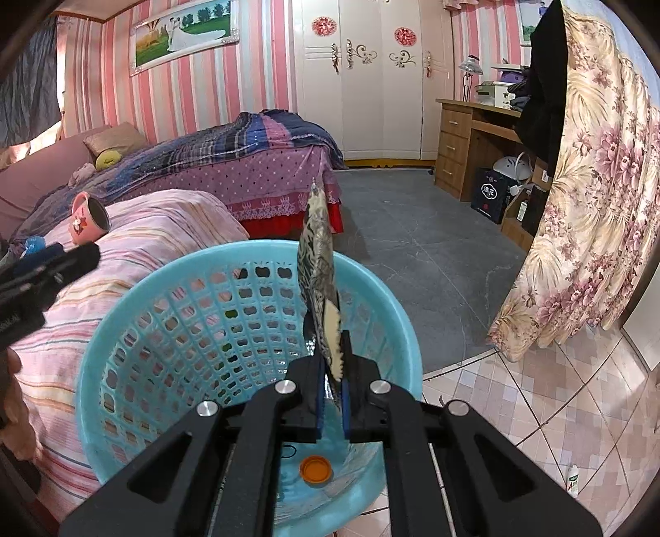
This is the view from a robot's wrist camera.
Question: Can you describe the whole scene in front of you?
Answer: I'm looking into a bedroom with striped pink wallpaper, a bed with a dark plaid blanket, pale wardrobe doors and a desk. Close to me is a light blue basket with holes in its sides, and my gripper is holding a crinkled, patterned piece of packaging over it. A floral curtain hangs on the right, above a tiled part of the floor.

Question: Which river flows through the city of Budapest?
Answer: The Danube flows through Budapest.

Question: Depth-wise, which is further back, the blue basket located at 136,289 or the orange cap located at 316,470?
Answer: The orange cap.

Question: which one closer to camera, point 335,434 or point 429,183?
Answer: Point 335,434.

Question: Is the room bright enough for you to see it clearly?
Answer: Yes, the room is well lit and most things in it are easy to make out.

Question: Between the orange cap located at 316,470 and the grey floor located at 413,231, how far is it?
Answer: Approximately 120 centimetres.

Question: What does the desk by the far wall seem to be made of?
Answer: Wood, or a wood-look material.

